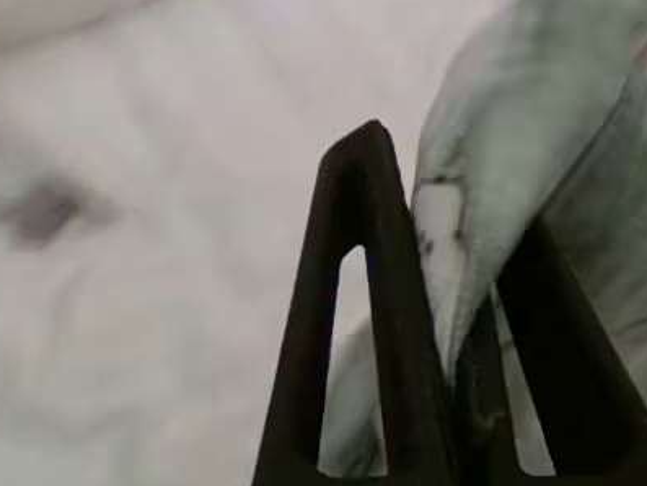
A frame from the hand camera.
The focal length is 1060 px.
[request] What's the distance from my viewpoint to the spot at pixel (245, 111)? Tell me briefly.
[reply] 89.2 cm.
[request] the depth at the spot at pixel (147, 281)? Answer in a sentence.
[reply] That's 78.5 cm.
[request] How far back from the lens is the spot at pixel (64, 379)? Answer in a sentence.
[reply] The depth is 72.8 cm.
